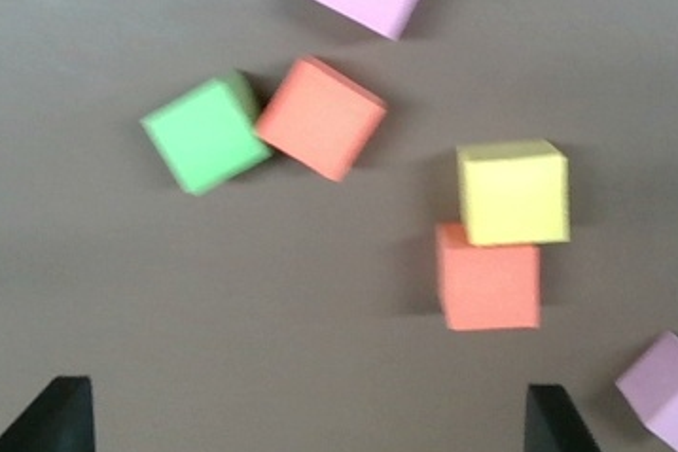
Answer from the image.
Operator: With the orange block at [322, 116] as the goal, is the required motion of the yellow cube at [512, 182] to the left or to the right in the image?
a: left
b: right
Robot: a
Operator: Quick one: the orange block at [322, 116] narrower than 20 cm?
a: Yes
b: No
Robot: a
